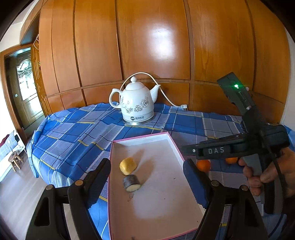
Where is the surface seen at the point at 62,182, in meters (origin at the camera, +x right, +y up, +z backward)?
(-0.252, -0.161, -0.244)

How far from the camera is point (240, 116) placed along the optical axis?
487mm

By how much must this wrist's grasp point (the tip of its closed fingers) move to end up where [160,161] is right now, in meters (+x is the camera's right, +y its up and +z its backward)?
(0.040, -0.055, -0.175)

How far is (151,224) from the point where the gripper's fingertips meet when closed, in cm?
15.6

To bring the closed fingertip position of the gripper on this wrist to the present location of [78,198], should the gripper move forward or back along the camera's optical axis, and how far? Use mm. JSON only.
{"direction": "back", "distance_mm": 76}

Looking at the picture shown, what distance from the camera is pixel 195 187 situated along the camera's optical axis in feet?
0.256

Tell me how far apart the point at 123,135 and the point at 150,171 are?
0.642 feet

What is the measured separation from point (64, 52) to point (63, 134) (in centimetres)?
69.2

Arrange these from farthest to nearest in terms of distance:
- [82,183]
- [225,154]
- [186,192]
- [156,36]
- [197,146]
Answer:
[156,36] > [186,192] > [197,146] > [225,154] > [82,183]

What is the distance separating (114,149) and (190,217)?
28.9 centimetres

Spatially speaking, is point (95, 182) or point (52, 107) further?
point (52, 107)

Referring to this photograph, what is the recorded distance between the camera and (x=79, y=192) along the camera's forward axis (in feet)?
0.199

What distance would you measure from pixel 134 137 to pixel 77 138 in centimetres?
27.9

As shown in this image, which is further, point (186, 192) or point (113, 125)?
point (113, 125)

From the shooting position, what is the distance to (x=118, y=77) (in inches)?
24.10

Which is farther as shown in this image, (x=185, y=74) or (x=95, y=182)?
(x=185, y=74)

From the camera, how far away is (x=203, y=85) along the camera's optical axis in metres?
0.498

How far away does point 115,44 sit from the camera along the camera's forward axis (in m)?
0.496

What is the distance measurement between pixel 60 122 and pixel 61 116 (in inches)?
3.38

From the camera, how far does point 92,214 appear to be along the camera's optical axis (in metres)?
0.189

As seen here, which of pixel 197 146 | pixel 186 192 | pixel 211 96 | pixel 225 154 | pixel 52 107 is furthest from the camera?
pixel 52 107

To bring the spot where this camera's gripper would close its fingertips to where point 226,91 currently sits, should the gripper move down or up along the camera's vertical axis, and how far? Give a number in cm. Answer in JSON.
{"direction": "up", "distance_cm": 8.0}

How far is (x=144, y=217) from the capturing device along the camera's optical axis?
178 millimetres

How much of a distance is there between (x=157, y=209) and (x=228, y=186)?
0.187m

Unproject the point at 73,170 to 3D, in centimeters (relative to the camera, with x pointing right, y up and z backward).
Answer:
(-21.2, -11.9, -26.0)

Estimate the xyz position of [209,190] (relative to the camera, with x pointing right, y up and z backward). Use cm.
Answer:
(4.6, -4.5, -6.5)

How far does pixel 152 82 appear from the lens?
576 mm
